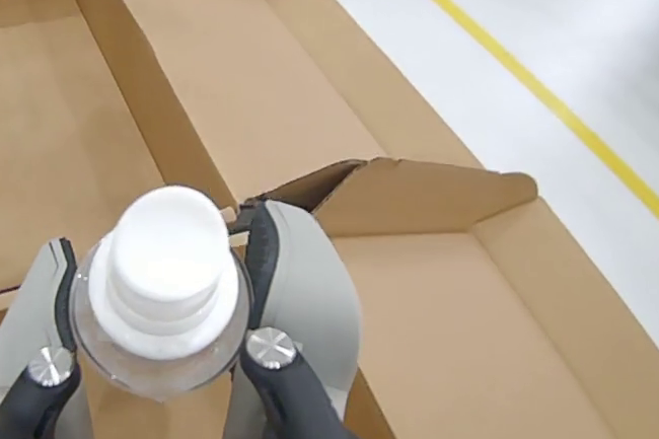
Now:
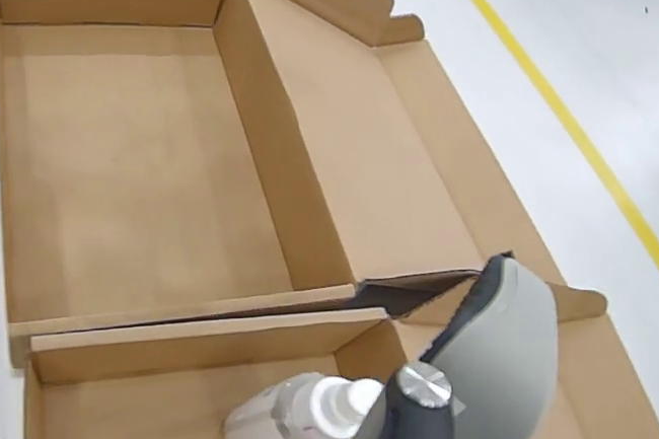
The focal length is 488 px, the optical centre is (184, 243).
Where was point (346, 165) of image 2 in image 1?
[219, 90]
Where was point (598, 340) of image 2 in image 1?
[536, 226]
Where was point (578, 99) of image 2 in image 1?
[498, 25]
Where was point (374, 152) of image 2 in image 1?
[256, 76]
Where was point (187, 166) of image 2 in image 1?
[56, 131]
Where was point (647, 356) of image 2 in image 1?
[617, 256]
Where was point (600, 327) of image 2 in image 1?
[536, 213]
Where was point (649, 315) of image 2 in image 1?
[610, 217]
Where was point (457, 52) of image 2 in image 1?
[372, 1]
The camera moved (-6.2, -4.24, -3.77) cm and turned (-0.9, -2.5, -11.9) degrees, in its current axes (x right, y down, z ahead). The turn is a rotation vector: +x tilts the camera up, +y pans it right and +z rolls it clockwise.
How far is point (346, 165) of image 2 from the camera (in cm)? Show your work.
Same point in image 1: (219, 90)
Lens distortion: small
Corrected for the turn = (219, 90) rotated by (0.9, 2.5, 11.9) degrees = (273, 94)
Shift in x = 273 − 346 = -73 px
Pixels from centre = 273 − 184 = 89 px
Depth = (focal length × move right − pixels from centre × move ahead) / shift = (488 × (-6.2) − 89 × (-3.77)) / (-73) = (-3025.6 − (-335.53)) / (-73) = -2690.07 / (-73) = 36.9 cm
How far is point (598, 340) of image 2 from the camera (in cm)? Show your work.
Same point in image 1: (536, 226)
Lens distortion: too large to triangulate
Estimated depth ≈ 38.8 cm
